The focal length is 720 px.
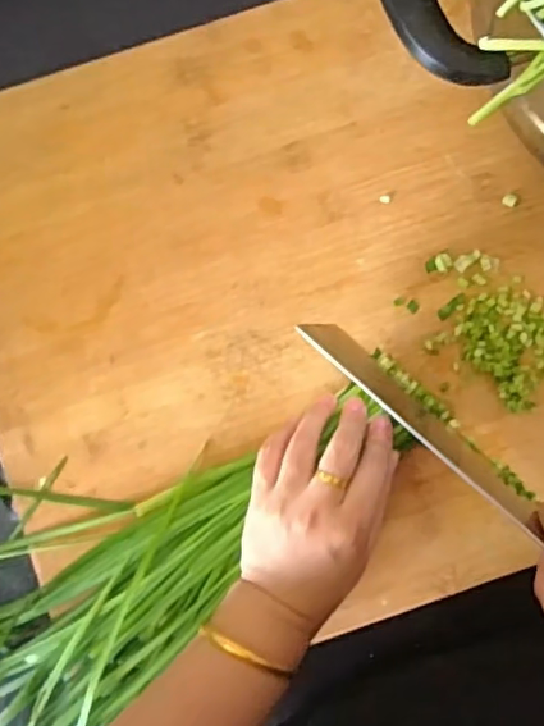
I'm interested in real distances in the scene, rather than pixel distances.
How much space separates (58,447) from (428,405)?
0.227 m

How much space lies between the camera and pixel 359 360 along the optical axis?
1.415 ft

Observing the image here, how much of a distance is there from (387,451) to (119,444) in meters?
0.168

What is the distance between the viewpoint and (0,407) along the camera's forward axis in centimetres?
48.9

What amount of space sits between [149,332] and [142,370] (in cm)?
2.4

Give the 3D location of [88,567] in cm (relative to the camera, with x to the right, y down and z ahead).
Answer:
(-10.1, 11.8, 45.0)

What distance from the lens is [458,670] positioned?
0.429m

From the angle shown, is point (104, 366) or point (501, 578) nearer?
point (501, 578)

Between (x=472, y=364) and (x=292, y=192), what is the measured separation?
6.13 inches

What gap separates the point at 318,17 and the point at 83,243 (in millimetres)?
203

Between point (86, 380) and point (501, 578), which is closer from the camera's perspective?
point (501, 578)

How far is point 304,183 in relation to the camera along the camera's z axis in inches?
17.98

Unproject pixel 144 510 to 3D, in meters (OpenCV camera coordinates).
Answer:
(-0.070, 0.085, 0.445)

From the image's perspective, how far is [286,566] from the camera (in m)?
0.394

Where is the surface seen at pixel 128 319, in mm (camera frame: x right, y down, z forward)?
(-85, -28, 478)

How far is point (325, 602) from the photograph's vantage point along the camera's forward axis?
395 mm

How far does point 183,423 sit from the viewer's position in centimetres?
46.4

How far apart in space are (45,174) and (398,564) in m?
0.329

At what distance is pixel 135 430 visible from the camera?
0.471 m

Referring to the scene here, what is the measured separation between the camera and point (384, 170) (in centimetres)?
44.5

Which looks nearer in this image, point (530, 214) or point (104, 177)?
point (530, 214)
